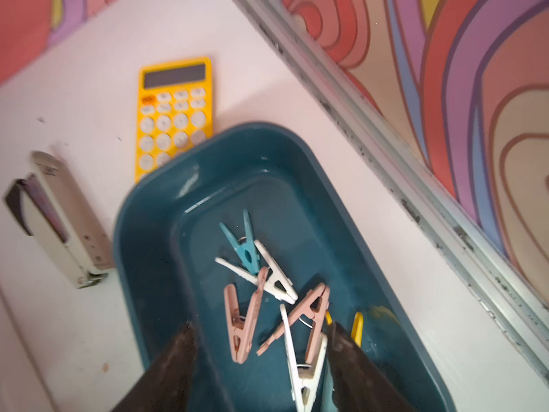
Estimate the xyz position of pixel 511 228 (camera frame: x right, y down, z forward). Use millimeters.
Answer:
(192, 17, 202)

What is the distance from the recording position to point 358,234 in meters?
0.156

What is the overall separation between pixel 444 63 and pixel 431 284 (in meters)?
0.165

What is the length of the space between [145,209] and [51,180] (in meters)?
0.133

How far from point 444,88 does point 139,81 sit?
0.301 meters

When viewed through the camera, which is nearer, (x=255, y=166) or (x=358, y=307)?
(x=358, y=307)

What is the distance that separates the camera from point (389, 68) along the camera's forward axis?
23.2 centimetres

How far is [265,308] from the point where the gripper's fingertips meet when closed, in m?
0.118

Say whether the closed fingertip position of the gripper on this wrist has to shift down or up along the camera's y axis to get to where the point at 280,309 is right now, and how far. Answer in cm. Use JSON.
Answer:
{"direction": "down", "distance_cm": 3.2}

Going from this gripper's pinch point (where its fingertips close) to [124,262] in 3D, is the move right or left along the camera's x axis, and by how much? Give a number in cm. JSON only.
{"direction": "left", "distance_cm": 10.7}

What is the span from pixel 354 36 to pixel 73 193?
1.124 ft

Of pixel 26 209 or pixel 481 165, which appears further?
pixel 26 209

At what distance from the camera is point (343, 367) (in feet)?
0.267

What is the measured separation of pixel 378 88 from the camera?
26.0 centimetres

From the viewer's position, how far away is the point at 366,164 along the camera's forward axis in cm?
23.4

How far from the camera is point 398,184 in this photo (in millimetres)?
258

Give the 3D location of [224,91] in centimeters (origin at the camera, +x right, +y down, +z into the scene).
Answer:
(-5.9, -12.3, 26.3)

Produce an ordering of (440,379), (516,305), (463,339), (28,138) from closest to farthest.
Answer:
1. (440,379)
2. (463,339)
3. (516,305)
4. (28,138)

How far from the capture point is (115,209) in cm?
24.5

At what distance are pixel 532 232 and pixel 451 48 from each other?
5.53 inches

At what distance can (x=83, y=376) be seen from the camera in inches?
8.40

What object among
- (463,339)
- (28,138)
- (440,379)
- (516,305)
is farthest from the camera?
(28,138)

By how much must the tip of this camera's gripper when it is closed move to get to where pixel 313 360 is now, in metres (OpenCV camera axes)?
(0.037, 0.065, 0.094)

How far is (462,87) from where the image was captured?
0.182 metres

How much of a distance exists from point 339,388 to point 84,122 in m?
0.358

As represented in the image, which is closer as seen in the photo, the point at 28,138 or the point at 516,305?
the point at 516,305

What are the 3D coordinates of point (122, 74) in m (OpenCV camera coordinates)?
(-0.195, -0.157, 0.281)
